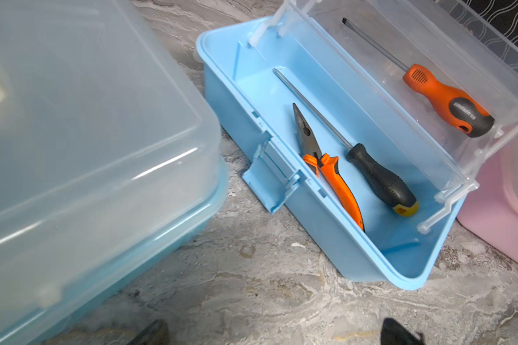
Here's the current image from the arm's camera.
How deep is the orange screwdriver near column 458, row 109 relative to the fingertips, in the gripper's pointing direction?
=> 15.9 centimeters in the pointing direction.
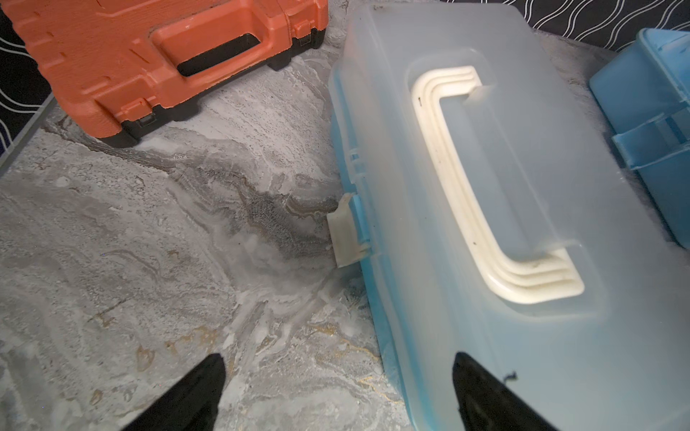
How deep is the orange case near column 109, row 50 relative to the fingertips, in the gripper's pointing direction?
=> 17.2 centimeters in the pointing direction.
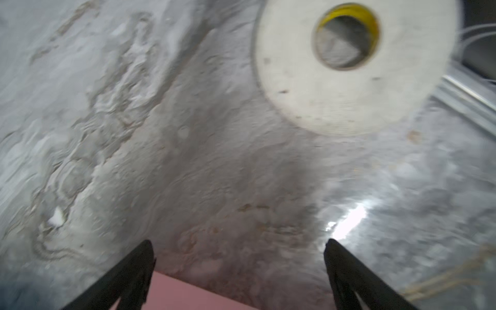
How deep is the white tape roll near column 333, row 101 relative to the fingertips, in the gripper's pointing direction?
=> 5.7 centimeters in the pointing direction.
